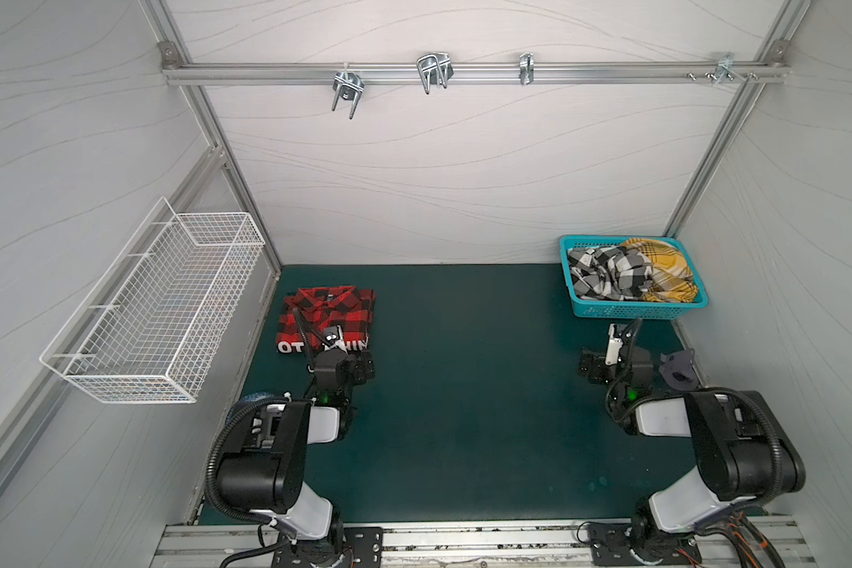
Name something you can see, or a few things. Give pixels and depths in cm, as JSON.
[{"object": "yellow plaid shirt", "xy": [672, 279], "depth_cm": 106.9}, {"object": "dark grey plastic part", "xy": [681, 360], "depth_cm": 97.9}, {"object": "teal plastic basket", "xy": [639, 277], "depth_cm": 104.4}, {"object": "grey black plaid shirt", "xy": [618, 272], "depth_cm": 109.1}]
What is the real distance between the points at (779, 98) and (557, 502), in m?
0.955
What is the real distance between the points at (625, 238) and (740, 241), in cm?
30.4
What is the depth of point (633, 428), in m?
0.712
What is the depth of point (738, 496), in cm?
47.5
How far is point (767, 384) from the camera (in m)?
0.773
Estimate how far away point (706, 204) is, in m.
1.058
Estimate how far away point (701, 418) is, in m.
0.506
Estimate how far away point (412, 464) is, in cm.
85.6
